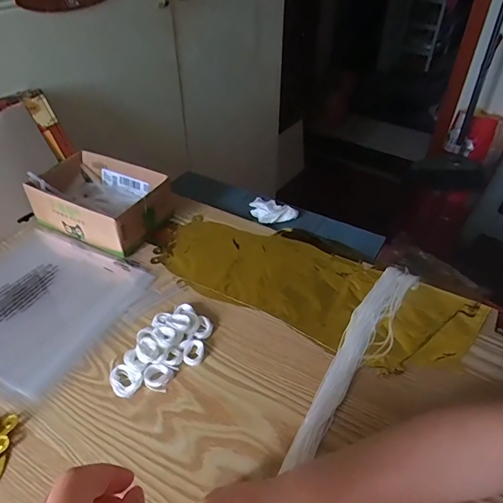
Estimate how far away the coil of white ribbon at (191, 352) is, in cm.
45.3
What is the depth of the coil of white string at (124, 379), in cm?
42.6
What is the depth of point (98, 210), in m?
0.59
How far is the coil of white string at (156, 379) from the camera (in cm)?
42.9
